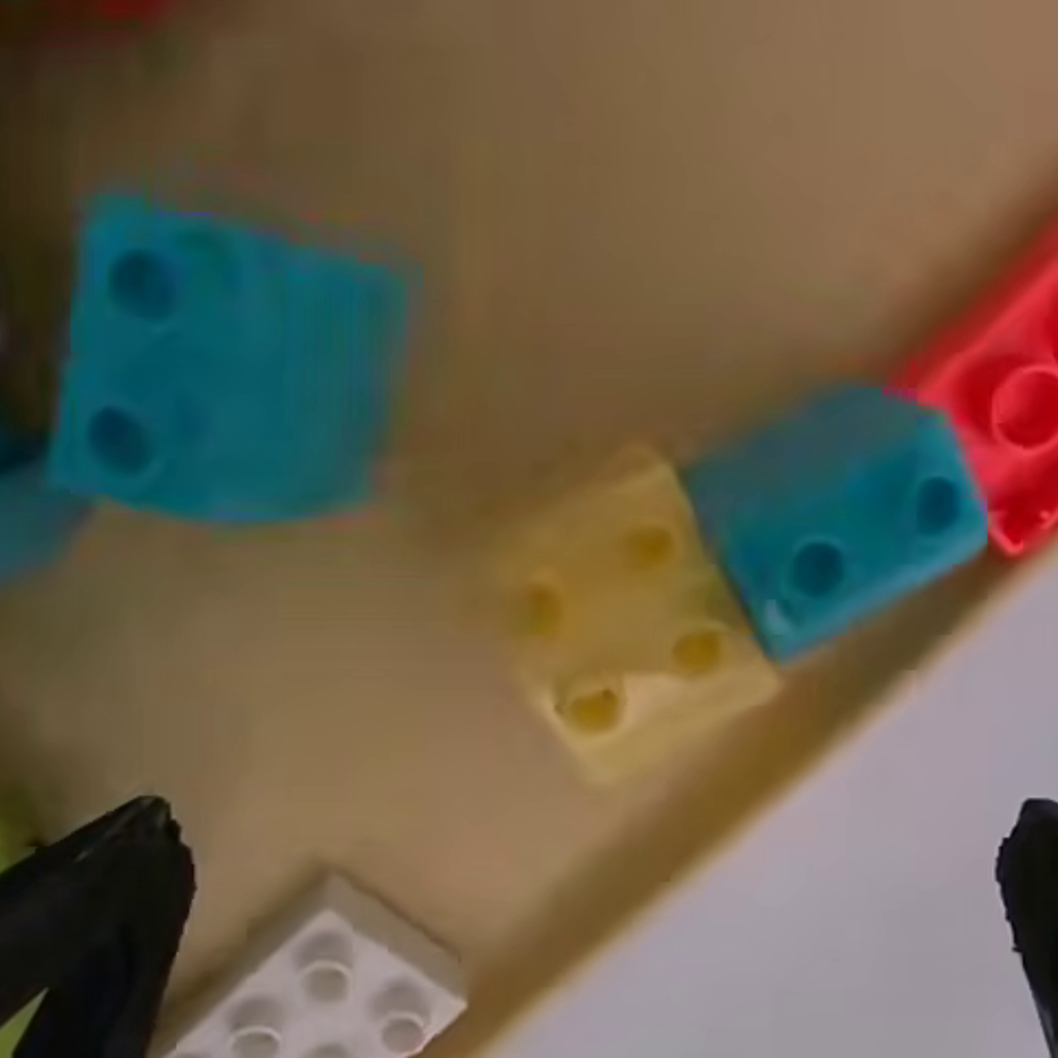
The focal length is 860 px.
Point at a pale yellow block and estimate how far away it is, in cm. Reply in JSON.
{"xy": [635, 649], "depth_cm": 11.9}
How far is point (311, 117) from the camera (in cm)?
11.2
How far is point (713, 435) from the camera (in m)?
0.132
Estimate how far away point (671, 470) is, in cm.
12.2
